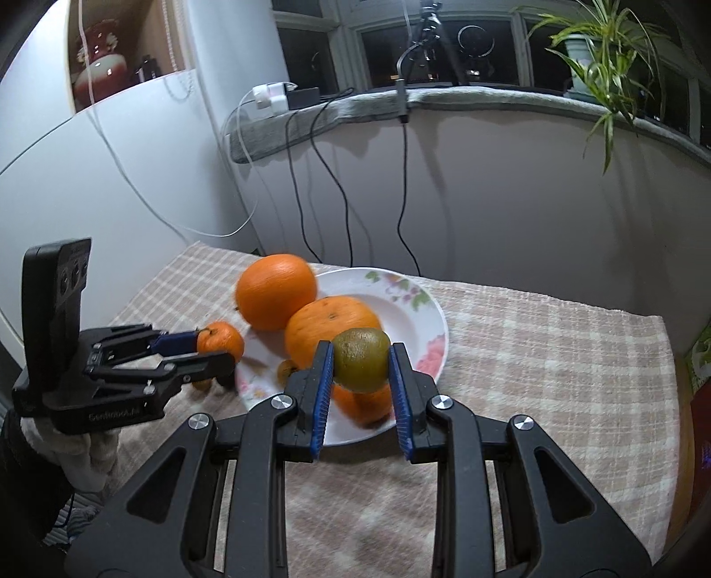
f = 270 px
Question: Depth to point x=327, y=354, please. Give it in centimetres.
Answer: Approximately 11.1 centimetres

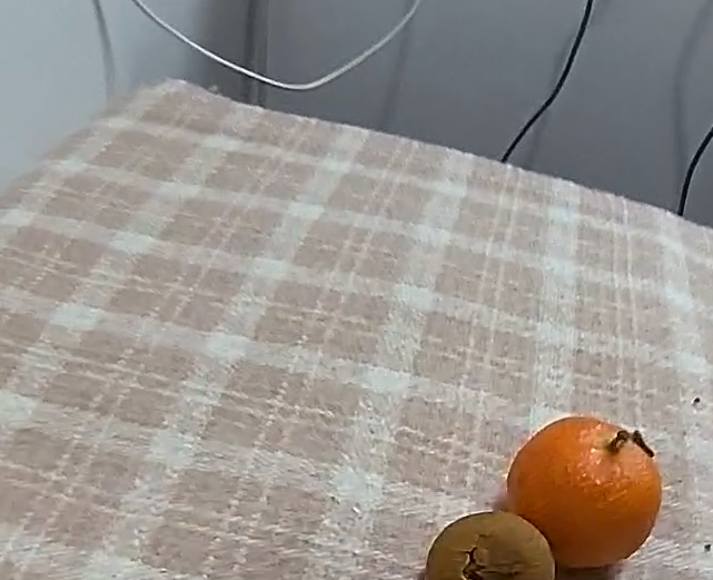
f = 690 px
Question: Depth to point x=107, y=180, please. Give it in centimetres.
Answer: Approximately 26.0 centimetres

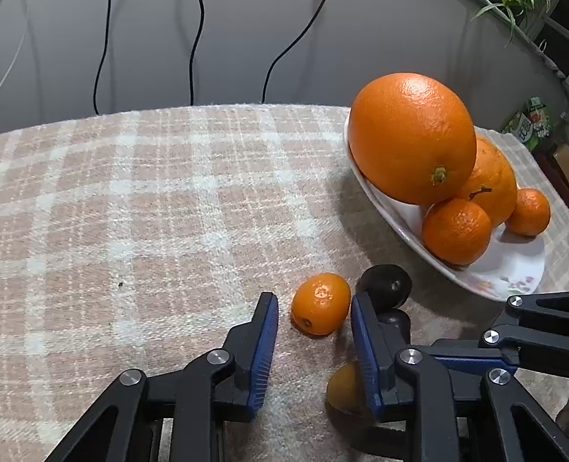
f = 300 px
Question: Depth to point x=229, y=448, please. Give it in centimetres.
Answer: Approximately 9.0 centimetres

